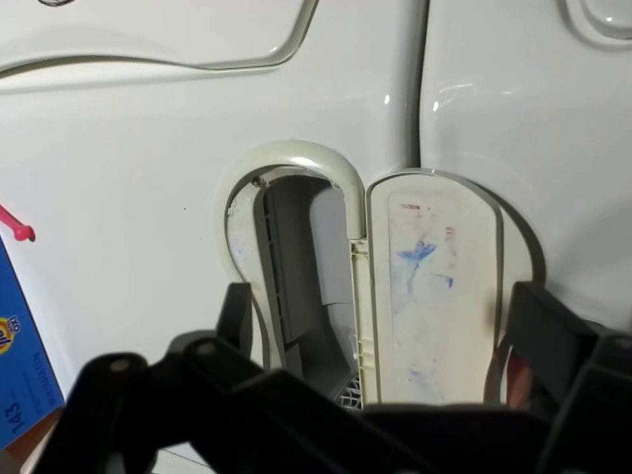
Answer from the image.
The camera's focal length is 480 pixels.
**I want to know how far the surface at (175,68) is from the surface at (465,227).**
Around 0.268 metres

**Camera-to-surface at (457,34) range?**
Around 0.305 metres

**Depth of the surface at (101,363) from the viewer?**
Around 0.104 metres

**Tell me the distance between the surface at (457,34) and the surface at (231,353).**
Around 0.268 metres

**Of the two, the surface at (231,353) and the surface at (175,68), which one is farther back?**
The surface at (175,68)

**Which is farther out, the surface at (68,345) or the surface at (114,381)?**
The surface at (68,345)

